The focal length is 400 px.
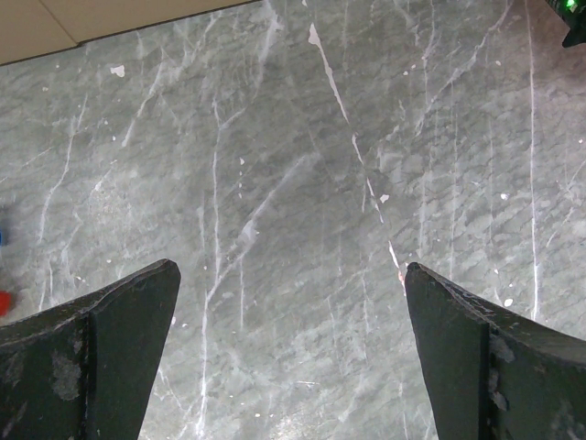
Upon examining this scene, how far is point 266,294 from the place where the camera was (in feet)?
1.08

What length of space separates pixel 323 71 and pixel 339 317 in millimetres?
220

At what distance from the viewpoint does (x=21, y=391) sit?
6.9 centimetres

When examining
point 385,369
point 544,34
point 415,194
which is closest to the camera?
point 385,369

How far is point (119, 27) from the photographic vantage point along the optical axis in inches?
13.44

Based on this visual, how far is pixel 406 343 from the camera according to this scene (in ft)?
1.08

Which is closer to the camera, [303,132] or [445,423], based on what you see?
[445,423]

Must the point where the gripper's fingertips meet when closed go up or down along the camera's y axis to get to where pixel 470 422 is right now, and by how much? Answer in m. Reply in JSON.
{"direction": "down", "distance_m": 0.028}

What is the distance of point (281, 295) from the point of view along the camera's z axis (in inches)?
13.01

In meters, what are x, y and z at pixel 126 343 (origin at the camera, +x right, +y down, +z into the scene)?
(-0.045, 0.034, 0.109)

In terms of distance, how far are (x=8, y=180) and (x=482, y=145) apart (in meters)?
0.41

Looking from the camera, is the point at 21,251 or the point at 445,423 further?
the point at 21,251

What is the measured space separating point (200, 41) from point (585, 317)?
42.5 centimetres

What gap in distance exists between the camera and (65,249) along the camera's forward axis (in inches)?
12.91

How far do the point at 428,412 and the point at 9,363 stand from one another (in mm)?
330

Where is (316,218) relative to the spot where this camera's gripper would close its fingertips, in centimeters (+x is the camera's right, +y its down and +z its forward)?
(2.1, -2.0, 19.2)

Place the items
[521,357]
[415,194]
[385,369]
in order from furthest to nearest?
1. [415,194]
2. [385,369]
3. [521,357]

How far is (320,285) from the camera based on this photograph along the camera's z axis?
333 mm

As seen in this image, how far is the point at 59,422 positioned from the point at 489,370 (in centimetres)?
8.8

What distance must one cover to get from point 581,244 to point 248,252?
302 millimetres

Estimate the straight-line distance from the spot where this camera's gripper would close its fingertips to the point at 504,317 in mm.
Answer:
77

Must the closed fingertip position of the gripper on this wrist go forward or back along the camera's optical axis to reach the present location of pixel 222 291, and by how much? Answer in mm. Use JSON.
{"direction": "forward", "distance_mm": 179}

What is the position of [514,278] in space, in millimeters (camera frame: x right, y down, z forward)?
(196, 51, 341)

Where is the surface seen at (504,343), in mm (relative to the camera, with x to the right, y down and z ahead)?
(41, 24, 75)

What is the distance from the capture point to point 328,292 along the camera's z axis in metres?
0.33

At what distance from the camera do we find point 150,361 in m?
0.12

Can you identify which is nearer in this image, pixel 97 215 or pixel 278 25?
pixel 97 215
